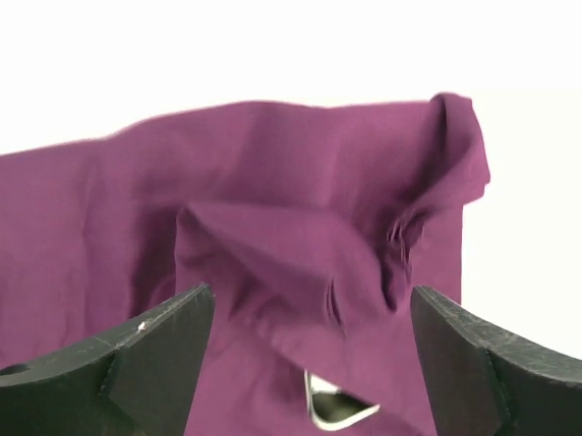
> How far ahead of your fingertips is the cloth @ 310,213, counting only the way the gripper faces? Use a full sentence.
The approach-axis offset between the TCP and the cloth @ 310,213 is 0.096 m.
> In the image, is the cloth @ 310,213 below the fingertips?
No.
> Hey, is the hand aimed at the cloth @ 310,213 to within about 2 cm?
no
